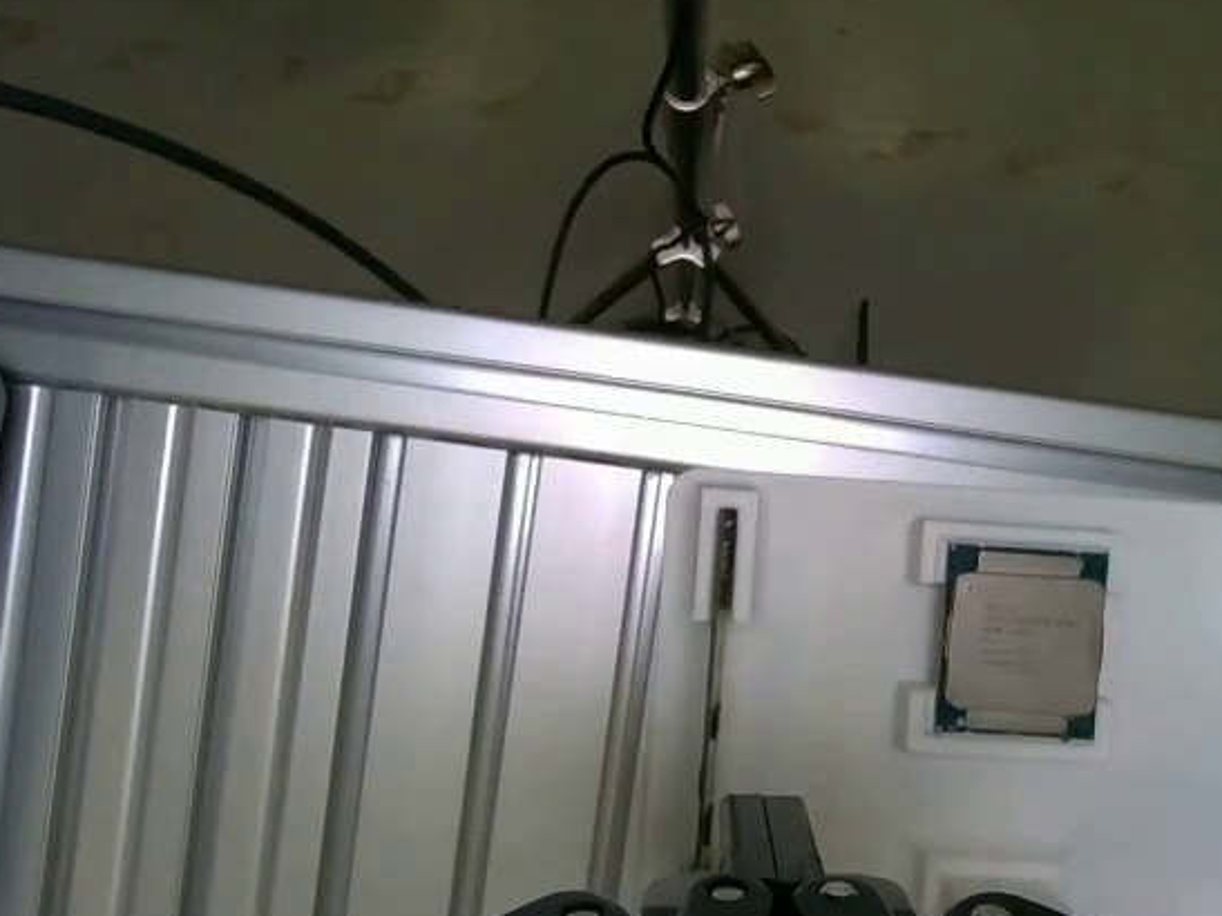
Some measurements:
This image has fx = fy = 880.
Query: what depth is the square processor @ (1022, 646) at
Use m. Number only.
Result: 0.239
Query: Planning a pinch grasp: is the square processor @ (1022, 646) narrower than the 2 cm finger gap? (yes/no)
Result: No
